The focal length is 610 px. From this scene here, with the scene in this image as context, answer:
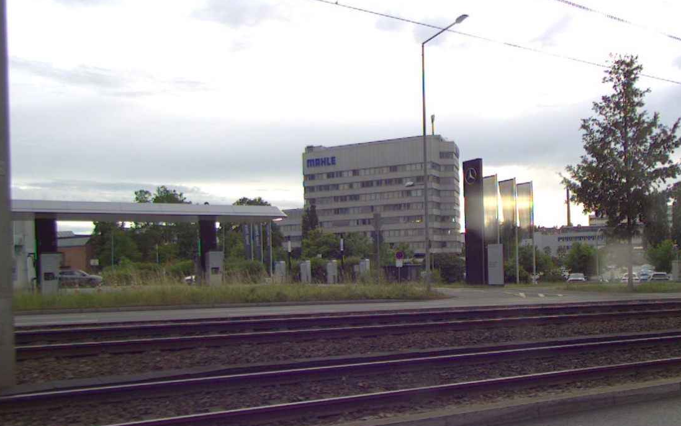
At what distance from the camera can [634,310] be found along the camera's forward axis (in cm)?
1363

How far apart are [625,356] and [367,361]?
4486mm

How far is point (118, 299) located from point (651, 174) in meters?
28.5

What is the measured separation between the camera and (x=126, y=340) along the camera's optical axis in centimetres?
859

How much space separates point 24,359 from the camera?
7527 mm

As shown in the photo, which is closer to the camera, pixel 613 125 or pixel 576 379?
pixel 576 379

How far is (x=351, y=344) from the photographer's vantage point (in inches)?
371

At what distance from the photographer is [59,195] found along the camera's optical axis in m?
31.2

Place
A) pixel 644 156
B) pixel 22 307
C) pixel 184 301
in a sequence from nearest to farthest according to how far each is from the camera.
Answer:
pixel 22 307 < pixel 184 301 < pixel 644 156

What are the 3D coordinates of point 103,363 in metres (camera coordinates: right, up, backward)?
(-2.93, -1.80, -7.66)

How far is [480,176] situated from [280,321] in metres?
37.1

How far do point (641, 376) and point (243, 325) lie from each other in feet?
21.5

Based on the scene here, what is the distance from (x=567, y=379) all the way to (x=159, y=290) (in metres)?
16.8

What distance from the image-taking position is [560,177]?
35717 millimetres

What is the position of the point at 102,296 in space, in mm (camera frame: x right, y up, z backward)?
(-7900, -2696, -20664)

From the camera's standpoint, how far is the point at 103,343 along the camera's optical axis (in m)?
8.41

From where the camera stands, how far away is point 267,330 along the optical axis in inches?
377

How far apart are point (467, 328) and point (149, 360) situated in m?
5.54

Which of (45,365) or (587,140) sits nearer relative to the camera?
(45,365)

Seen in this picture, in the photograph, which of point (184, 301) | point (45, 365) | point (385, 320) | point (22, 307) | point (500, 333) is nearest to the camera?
point (45, 365)

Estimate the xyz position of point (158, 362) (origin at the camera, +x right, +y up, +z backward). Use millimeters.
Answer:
(-2322, -1849, -7876)

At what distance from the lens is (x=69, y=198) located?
31.2m

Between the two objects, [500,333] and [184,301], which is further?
[184,301]
